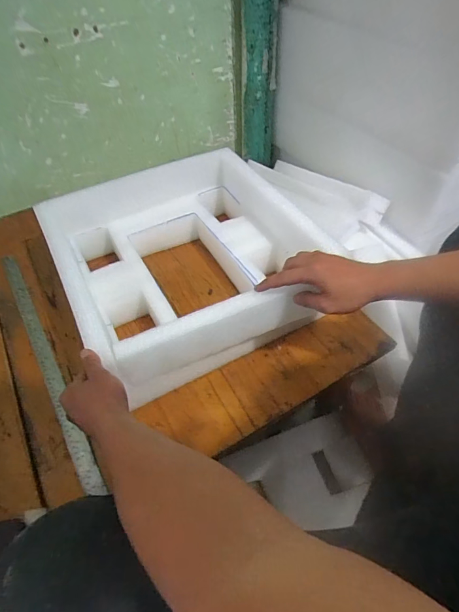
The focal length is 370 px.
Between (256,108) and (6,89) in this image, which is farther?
(256,108)

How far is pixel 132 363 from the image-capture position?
0.506 meters

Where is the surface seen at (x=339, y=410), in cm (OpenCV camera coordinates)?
(23.4, 22.2, 79.7)

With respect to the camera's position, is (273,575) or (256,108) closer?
(273,575)

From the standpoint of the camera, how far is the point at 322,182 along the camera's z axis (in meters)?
0.911

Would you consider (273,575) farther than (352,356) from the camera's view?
No

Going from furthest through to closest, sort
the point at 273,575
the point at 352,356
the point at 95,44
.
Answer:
the point at 95,44 > the point at 352,356 > the point at 273,575

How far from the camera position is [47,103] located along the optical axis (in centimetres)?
79.8

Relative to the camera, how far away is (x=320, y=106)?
42.03 inches

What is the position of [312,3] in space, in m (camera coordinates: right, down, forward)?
(0.185, -0.677, 0.837)

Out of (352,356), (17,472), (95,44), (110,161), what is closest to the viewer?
(17,472)

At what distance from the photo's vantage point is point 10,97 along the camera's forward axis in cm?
75.8

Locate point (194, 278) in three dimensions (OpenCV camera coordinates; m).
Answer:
(-0.072, -0.056, 0.771)

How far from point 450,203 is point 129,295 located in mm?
706

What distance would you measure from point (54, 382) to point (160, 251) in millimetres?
342

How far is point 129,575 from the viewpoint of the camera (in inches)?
10.70

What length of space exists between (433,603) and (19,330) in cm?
73.6

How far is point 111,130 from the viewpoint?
91.2 centimetres

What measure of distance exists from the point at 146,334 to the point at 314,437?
0.461 m

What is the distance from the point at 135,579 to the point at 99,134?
36.13 inches

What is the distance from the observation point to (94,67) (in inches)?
30.74

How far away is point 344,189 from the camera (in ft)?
2.849

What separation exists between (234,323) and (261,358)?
0.471 ft
